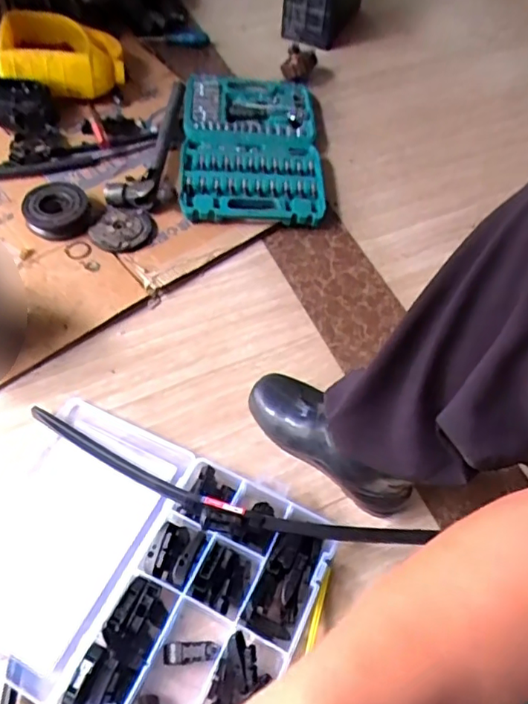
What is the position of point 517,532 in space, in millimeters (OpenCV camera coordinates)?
(132, 94, 292)

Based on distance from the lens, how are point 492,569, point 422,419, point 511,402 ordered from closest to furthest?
1. point 492,569
2. point 511,402
3. point 422,419

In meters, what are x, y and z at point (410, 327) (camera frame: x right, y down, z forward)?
(0.121, -0.020, 0.461)

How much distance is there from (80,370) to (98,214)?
286 mm

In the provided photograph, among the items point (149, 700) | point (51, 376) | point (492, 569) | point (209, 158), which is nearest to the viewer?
point (492, 569)

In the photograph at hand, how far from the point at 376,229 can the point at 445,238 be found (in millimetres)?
131

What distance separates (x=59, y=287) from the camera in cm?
85.9

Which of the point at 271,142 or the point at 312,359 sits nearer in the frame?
the point at 312,359

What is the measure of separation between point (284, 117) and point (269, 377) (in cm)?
56.5

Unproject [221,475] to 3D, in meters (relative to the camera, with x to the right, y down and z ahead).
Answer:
(-0.055, 0.158, 0.718)

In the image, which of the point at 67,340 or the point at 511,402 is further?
the point at 67,340

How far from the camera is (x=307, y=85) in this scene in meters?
1.129

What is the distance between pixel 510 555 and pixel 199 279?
2.269 feet

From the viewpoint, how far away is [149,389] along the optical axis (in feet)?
2.604

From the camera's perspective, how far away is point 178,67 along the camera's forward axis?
44.92 inches

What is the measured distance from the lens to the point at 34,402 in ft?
2.511

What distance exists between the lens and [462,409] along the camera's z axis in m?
0.422

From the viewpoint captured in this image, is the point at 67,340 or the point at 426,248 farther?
the point at 426,248

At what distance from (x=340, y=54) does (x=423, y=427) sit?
91.7 cm

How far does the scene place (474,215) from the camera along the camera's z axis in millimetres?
1107

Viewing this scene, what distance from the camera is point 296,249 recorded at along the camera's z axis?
3.086ft

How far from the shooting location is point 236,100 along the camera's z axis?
1058 millimetres

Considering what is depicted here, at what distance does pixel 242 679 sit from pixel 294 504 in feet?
0.637
